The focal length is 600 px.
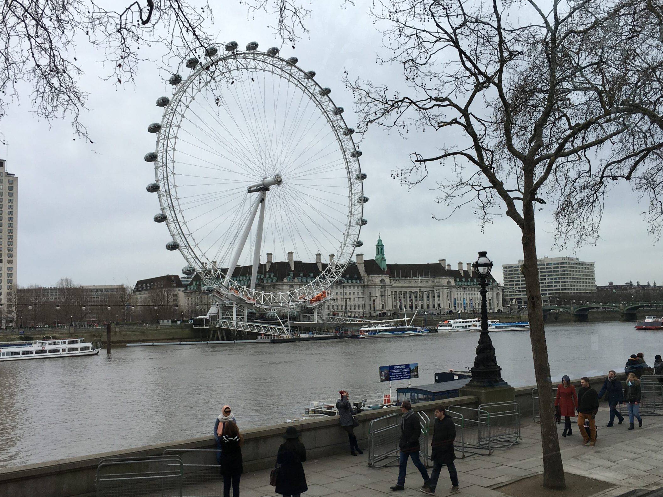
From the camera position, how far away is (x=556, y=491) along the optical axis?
890cm

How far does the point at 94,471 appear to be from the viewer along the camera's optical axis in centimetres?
850

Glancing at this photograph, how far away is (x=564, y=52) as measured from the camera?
33.5 feet

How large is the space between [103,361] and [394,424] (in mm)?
62790

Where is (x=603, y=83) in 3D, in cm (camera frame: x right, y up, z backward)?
(467, 283, -1034)

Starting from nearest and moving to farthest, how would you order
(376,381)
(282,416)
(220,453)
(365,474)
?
1. (220,453)
2. (365,474)
3. (282,416)
4. (376,381)

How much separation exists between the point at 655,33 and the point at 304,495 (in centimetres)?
1209

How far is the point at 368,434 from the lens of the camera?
12.1 meters

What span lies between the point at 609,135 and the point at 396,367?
449 inches

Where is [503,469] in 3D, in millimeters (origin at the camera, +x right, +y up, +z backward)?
(2988, -3829, -10414)

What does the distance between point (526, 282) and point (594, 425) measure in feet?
13.0

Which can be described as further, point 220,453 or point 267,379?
point 267,379

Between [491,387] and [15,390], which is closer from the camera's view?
[491,387]

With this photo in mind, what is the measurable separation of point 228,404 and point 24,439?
1022cm

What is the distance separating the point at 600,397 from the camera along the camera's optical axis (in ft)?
56.1

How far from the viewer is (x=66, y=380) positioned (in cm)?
4766

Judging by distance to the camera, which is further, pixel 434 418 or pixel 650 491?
pixel 434 418

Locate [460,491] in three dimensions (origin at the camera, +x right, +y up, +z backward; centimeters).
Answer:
(196, -370, -914)

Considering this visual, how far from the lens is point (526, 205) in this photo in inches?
384

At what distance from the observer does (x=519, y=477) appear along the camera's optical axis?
9.71 meters

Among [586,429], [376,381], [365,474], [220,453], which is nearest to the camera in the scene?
[220,453]

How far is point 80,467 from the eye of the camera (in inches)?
329

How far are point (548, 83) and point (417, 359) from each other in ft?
154
